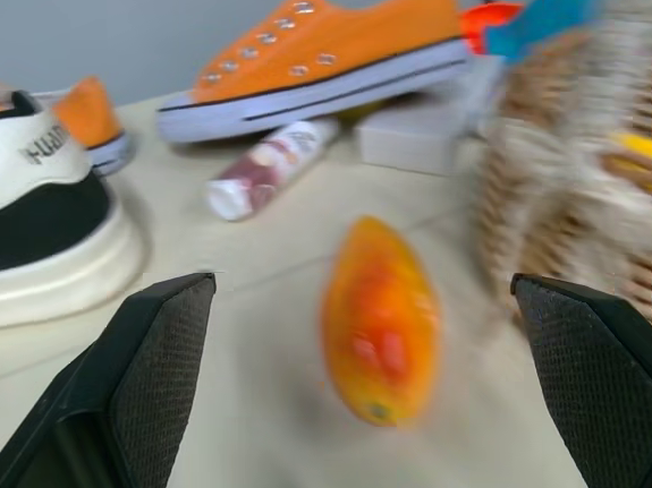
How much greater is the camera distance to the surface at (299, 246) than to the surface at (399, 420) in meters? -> 0.12
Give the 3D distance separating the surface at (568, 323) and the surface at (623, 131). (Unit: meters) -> 0.10
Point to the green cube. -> green cube not found
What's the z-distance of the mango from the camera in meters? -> 0.18
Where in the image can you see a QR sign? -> QR sign not visible
